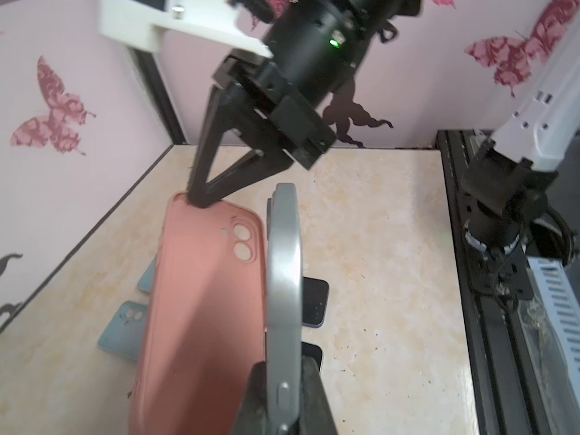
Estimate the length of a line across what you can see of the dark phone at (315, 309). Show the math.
Actual size ~ 6.9 cm
Opposite edges: (315, 327), (316, 279)
Size in the image = sqrt((316 - 315)**2 + (327 - 279)**2) = 48 px
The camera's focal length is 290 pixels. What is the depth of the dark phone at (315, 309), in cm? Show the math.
Distance = focal length * actual size / size in the image = 290 * 6.9 / 48 = 41.7 cm
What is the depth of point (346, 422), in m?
0.327
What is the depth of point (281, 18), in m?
0.186
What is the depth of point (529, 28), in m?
0.524
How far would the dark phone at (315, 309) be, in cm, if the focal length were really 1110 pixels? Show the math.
Distance = focal length * actual size / size in the image = 1110 * 6.9 / 48 = 159.6 cm
